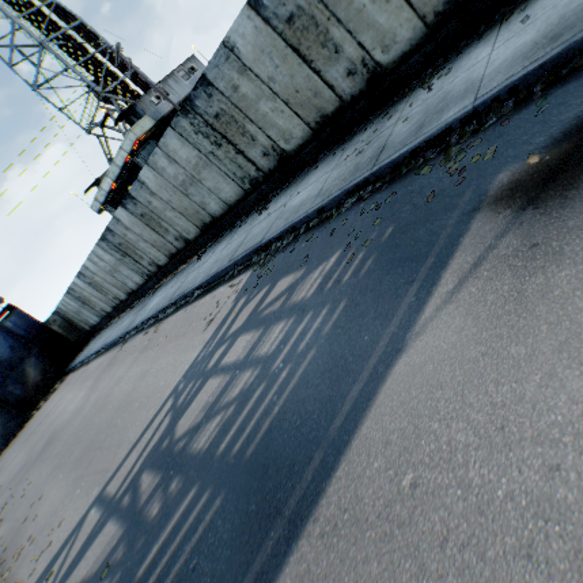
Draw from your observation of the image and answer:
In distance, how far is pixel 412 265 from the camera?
166 inches

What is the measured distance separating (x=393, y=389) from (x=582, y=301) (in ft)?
4.78

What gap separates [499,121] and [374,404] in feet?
11.5

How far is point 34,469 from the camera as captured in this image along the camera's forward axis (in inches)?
594

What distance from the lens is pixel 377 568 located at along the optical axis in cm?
254

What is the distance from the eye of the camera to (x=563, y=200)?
3.02 meters

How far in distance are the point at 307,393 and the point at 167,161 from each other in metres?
11.5

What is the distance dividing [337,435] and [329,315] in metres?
1.70

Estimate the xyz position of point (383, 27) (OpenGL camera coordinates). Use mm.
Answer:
(1714, 4924, -7486)

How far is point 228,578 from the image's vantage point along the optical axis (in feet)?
11.7

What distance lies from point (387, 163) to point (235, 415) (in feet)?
13.3

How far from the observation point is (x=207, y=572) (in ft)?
12.6

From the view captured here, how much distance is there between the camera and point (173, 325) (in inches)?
499

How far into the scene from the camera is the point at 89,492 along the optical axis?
8.26 meters

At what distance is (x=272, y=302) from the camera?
22.9 feet

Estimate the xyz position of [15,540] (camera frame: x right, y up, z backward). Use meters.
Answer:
(-5.76, -5.15, -10.43)

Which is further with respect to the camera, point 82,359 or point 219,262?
point 82,359

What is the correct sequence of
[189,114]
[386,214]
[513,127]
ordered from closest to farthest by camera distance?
[513,127] < [386,214] < [189,114]

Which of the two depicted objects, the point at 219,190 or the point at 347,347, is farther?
the point at 219,190

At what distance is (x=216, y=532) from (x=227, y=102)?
954cm

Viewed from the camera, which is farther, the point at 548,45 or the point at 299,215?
the point at 299,215

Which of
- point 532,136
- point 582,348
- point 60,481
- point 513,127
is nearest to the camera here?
point 582,348

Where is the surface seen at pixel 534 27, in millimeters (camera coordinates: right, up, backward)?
(3112, 3380, -4978)
